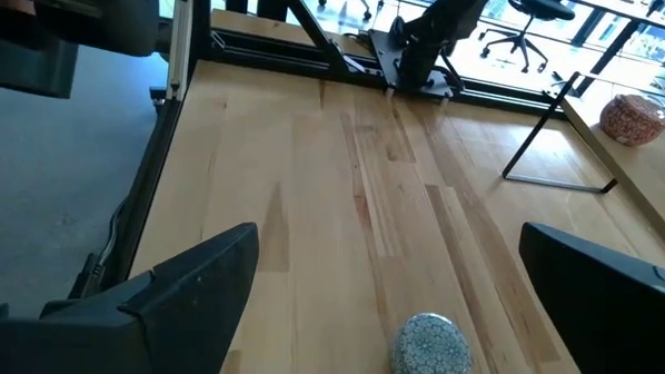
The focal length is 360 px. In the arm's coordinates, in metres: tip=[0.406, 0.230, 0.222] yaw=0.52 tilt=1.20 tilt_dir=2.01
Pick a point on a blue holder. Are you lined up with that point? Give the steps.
Blue holder: at (433, 344)
Where the gripper would land if it went straight down: below the picture
Error right in the picture ≈ 0.092 m
Error up in the picture ≈ 0.054 m
Picture right, in the arm's axes = (cos(yaw), sin(yaw)) = (cos(0.52), sin(0.52)) = (0.868, 0.497)
Picture up, in the arm's axes = (-sin(yaw), cos(yaw)) = (-0.497, 0.868)
Move = error right × picture right + error up × picture up = 0.092 × (0.868, 0.497) + 0.054 × (-0.497, 0.868) = (0.053, 0.093) m
Target = tip + move = (0.406, 0.230) + (0.053, 0.093) = (0.459, 0.323) m
Length of the move = √(0.053² + 0.093²) = 0.107 m
Lined up (within 0.02 m)? 0.107 ≥ 0.02, so no
